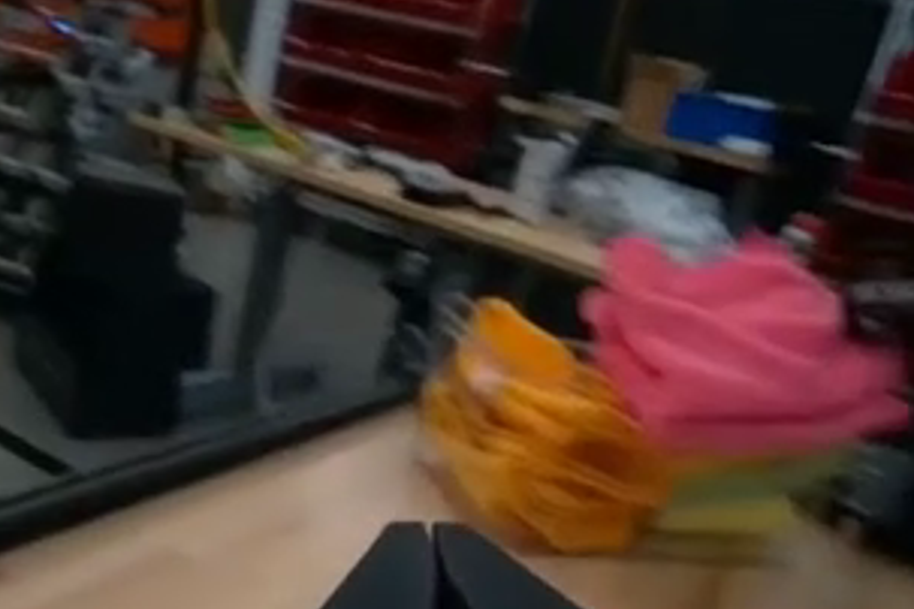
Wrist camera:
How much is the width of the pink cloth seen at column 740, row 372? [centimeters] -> 15.3 cm
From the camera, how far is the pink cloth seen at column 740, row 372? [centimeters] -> 58.2 cm
